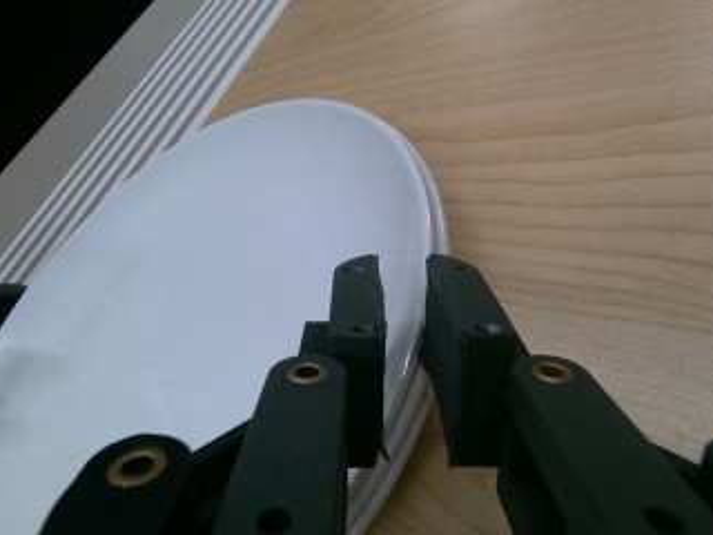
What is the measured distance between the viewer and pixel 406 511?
4.66 inches

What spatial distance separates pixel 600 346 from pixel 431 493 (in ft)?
0.179

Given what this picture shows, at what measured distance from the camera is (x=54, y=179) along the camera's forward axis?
15.44 inches

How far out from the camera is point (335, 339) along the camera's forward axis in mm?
74

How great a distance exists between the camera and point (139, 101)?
15.76 inches

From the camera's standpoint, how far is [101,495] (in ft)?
0.163

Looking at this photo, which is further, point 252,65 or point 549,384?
point 252,65

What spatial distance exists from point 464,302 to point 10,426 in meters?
0.196

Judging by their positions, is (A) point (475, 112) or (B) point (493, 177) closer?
(B) point (493, 177)

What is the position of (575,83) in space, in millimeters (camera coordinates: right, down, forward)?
(78, -65, 170)

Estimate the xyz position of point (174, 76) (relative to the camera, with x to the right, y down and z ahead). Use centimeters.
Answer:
(-14.6, -15.3, 39.0)

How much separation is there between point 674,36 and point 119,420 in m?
0.243

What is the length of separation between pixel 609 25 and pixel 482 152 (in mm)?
69

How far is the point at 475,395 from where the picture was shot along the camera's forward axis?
73 millimetres

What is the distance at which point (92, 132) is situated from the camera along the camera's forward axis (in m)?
0.414

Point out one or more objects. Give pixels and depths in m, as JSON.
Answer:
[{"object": "plate", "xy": [168, 310], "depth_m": 0.211}]

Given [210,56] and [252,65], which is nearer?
[252,65]

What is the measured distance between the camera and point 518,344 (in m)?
0.074
